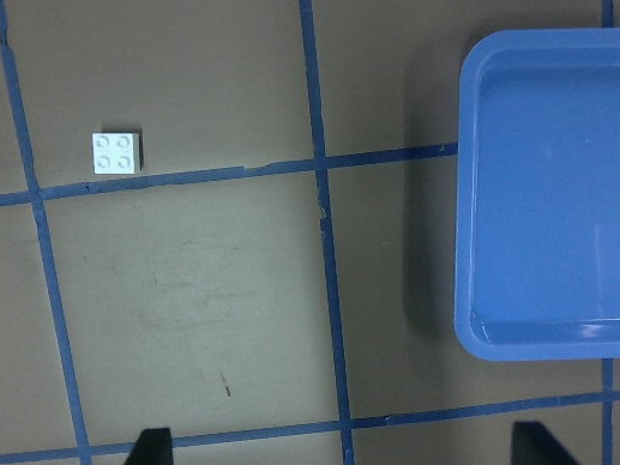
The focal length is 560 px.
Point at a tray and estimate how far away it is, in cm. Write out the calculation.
Location: (567, 179)
Edges: (564, 30), (564, 357)
Size in the image = 357 - 30 = 327 px
Physical size ≈ 26.1 cm
Depth = focal length * physical size / size in the image = 560 * 26.1 / 327 = 44.7 cm
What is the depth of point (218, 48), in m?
0.445
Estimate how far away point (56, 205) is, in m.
0.467
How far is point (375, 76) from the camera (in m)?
0.450
